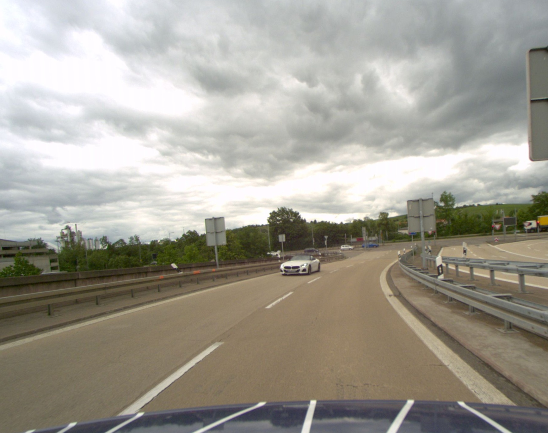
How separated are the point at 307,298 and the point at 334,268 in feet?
46.7

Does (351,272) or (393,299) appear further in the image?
(351,272)

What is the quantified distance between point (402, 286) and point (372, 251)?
50387 millimetres

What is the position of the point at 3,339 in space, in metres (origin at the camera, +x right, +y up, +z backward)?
(-5.25, -2.47, -6.19)

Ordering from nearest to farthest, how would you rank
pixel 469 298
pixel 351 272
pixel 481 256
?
1. pixel 469 298
2. pixel 351 272
3. pixel 481 256

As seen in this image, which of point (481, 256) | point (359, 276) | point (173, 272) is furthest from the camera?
point (481, 256)

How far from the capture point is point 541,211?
220 ft

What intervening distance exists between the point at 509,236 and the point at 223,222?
229ft

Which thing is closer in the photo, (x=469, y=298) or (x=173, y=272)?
(x=469, y=298)

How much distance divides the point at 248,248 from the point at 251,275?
46998 mm

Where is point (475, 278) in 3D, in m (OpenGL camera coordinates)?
(7.56, -2.28, -9.62)

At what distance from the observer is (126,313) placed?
28.1 ft

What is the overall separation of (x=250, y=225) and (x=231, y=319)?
58.4m

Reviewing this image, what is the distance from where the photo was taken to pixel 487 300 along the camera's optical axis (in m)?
5.68

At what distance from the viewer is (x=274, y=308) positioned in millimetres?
8172

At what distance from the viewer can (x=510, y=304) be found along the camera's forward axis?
16.7 ft

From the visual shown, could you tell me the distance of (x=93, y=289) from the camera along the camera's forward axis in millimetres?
9894

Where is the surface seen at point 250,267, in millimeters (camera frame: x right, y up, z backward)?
(-1343, -3278, -18289)

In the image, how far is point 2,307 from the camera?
6.31 m

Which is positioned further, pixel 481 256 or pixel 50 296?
pixel 481 256

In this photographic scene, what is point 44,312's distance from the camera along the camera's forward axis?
739 centimetres

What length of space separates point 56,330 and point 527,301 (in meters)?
10.2

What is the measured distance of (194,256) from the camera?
5164 centimetres
